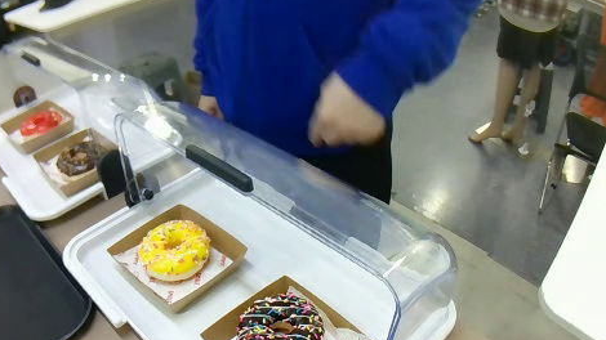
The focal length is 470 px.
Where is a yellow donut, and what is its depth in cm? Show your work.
Pixel: (174, 250)
Endpoints: (139, 250), (208, 250)
Apparent span = 208 - 139 = 69 px
Physical span ≈ 8.9 cm
Distance = focal length * physical span / apparent span = 470 * 8.9 / 69 = 60.6 cm
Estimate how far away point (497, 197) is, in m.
1.92
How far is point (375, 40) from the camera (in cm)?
50.4
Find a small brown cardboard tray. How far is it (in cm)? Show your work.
Pixel: (223, 242)
Endpoints: (143, 286), (209, 220)
Apparent span = sqrt((209 - 143)^2 + (286 - 220)^2) = 93 px
Physical span ≈ 12.7 cm
Distance = focal length * physical span / apparent span = 470 * 12.7 / 93 = 64.2 cm
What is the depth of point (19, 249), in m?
0.67
